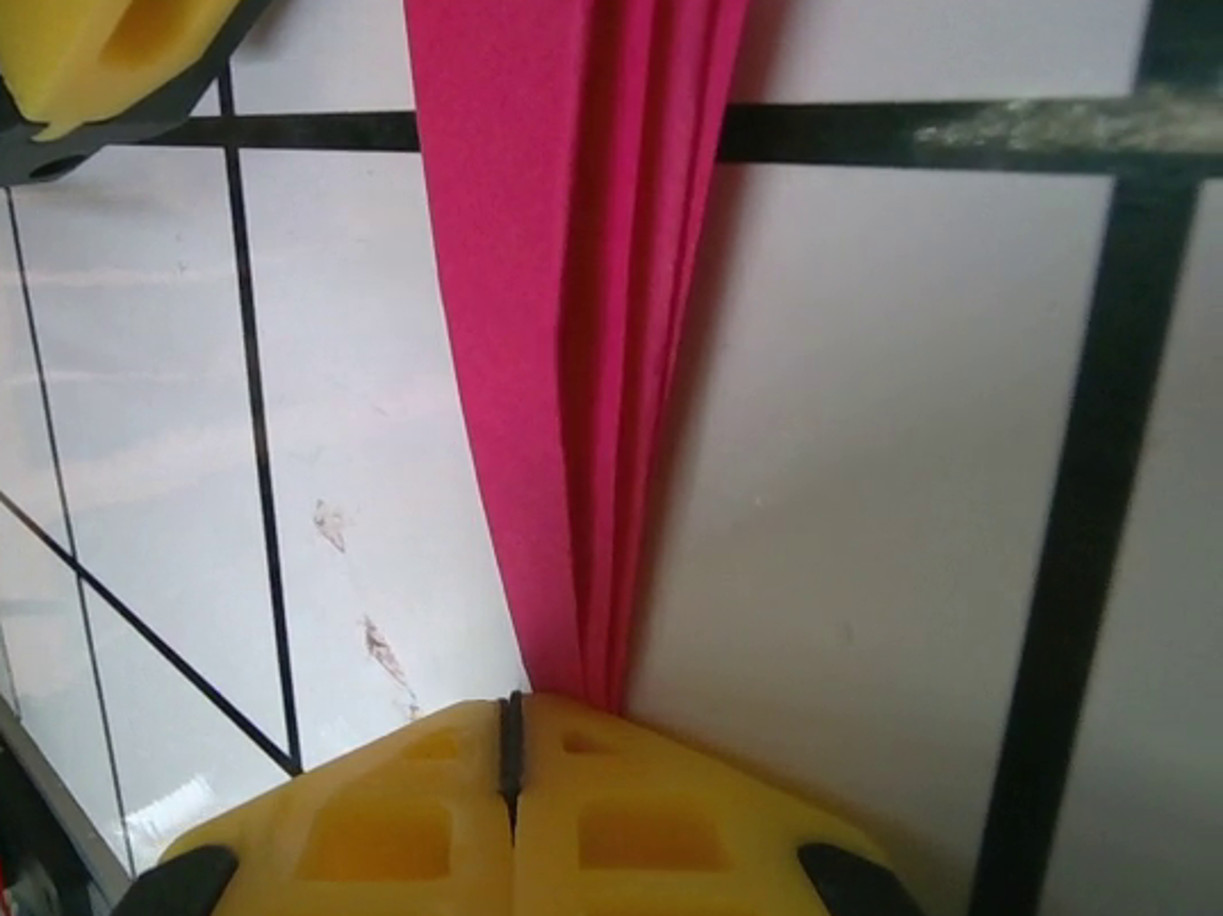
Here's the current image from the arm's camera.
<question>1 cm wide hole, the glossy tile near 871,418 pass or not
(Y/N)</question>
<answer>N</answer>
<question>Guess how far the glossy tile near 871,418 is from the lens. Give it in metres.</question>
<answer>0.061 m from the camera.</answer>
